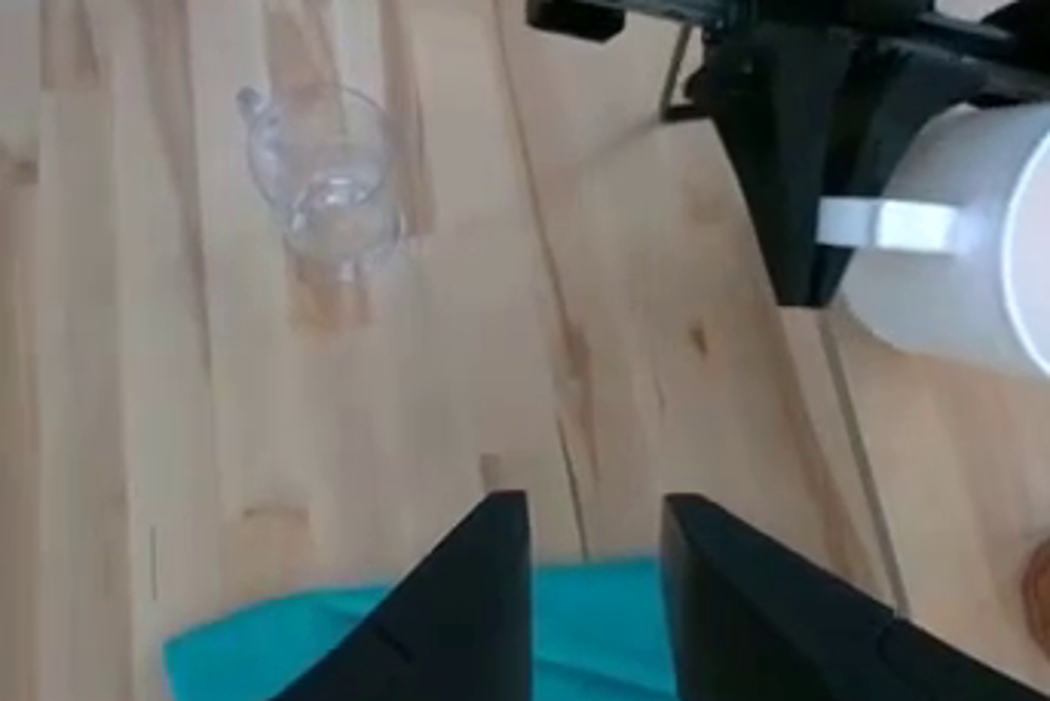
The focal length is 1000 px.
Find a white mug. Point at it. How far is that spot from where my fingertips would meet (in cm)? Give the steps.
Where the fingertips would meet: pixel (622, 540), depth ≈ 10.9 cm
White mug: pixel (1042, 234), depth ≈ 27.8 cm
Forward = object depth − fingertip depth = 27.8 − 10.9 = 16.9 cm
Right of the fingertips ≈ 13.4 cm
Down from the fingertips ≈ -5.7 cm
Straight-line distance = √(forward² + right² + down²) = √(16.9² + 13.4² + (-5.7)²) = 22.3 cm
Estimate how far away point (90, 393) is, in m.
0.520
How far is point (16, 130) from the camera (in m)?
0.574
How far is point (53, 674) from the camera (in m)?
0.470
